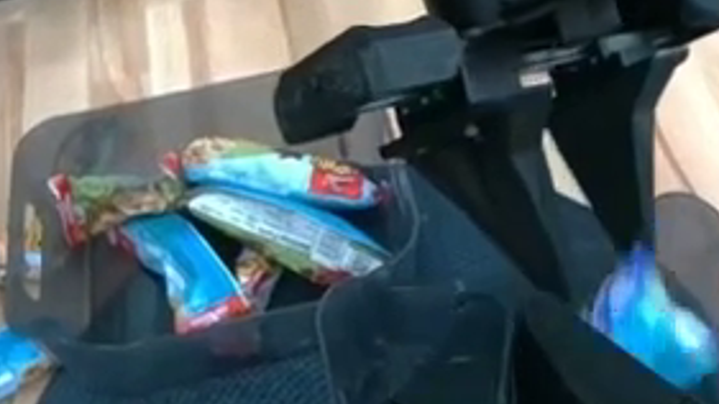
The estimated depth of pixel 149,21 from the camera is 0.627 meters.
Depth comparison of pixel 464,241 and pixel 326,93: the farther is pixel 464,241.
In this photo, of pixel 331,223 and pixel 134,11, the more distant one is pixel 134,11.
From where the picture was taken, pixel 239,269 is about 0.452 meters away.
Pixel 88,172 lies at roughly 0.490 meters from the camera.
